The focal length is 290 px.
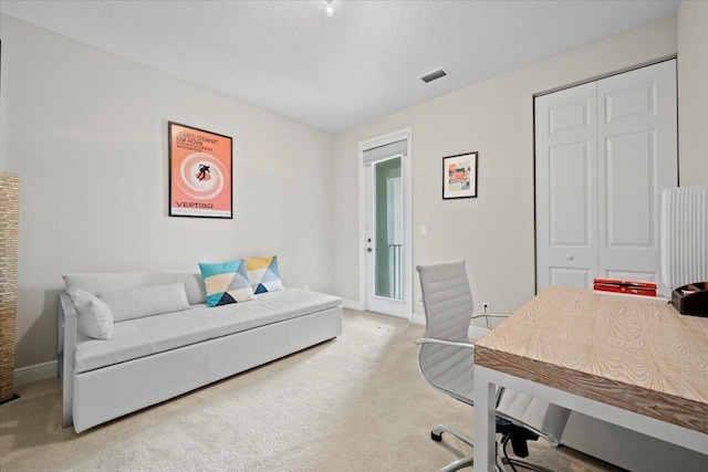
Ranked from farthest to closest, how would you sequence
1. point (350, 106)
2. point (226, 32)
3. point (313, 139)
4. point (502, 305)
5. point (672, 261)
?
1. point (313, 139)
2. point (350, 106)
3. point (502, 305)
4. point (226, 32)
5. point (672, 261)

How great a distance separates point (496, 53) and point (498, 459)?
3.03 m

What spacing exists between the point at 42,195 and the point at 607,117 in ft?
15.2

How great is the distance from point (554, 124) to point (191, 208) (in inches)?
145

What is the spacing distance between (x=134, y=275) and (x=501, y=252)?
3438mm

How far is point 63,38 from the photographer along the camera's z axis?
2.37m

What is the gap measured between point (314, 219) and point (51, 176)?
2.76 meters

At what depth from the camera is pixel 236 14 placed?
2152mm

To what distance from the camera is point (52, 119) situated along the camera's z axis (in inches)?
91.8

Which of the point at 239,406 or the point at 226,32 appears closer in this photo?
the point at 239,406

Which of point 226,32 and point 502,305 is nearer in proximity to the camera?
point 226,32

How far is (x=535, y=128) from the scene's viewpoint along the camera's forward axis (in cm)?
282

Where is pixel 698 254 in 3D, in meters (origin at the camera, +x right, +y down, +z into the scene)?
(1.51, 0.08, 1.29)

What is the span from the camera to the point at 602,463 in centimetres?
140

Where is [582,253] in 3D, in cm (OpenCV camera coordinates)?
(202, 16, 259)

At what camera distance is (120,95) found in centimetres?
265

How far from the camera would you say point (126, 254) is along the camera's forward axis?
268cm

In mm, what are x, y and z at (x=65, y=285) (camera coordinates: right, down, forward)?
(-2187, 378, 2225)

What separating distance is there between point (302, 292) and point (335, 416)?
1.65 metres

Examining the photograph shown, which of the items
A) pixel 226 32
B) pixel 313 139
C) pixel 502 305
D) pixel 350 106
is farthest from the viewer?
pixel 313 139

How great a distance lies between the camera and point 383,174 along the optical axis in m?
4.22

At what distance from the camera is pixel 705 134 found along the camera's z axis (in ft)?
5.54

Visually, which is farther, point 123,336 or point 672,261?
point 123,336
